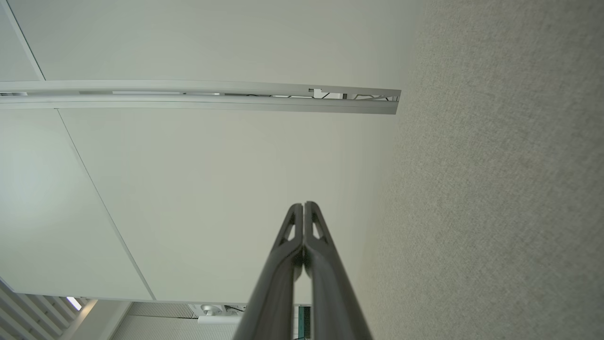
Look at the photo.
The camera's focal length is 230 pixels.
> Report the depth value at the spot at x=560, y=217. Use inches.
4.5 in.
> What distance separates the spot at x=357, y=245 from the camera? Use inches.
35.2 in.
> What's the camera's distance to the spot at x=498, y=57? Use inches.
6.1 in.
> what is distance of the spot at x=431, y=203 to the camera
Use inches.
9.2 in.
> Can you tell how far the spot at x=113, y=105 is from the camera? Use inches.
25.0 in.
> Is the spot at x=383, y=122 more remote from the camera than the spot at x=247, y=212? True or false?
False.
